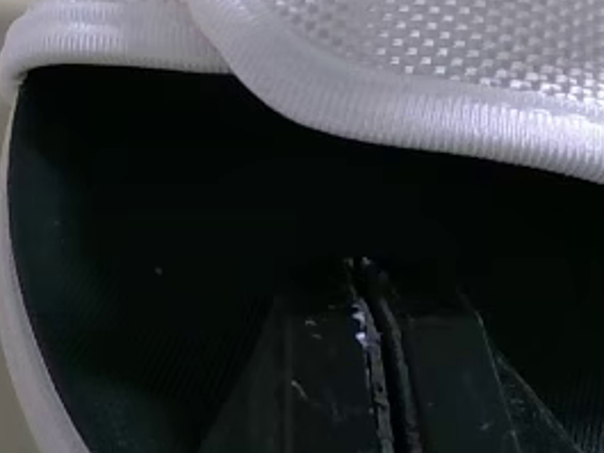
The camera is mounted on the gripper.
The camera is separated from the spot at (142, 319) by 4 inches.
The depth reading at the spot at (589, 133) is 3 inches.
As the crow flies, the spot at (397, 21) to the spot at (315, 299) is 1 inch.
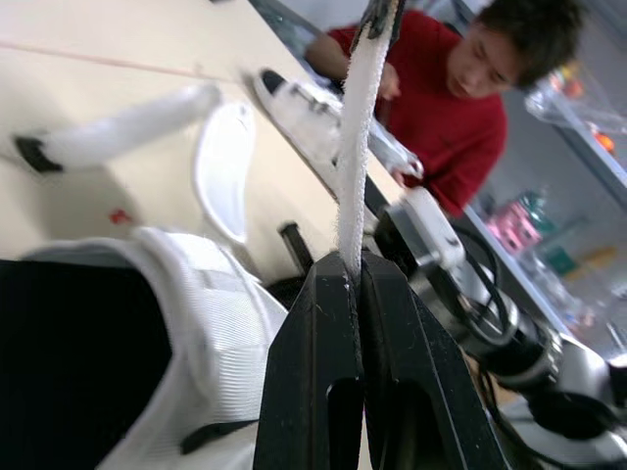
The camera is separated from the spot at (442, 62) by 37 inches.
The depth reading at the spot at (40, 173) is 8 inches.
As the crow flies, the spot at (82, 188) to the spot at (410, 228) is 8 inches.
